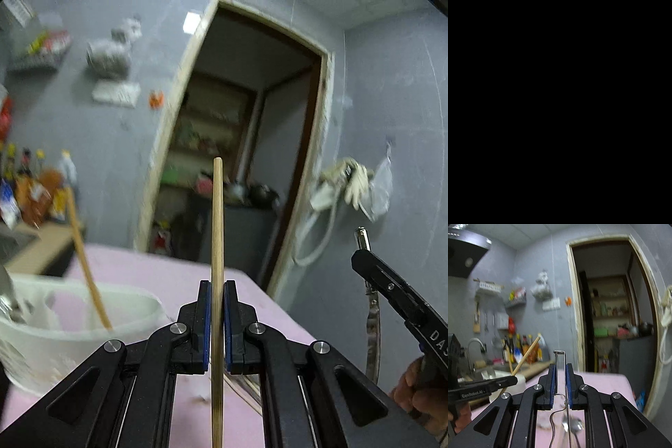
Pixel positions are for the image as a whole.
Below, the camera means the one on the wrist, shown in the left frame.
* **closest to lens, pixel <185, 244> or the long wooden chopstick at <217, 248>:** long wooden chopstick at <217, 248>
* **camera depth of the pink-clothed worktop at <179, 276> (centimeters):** 48.8
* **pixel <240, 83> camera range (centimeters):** 184.2
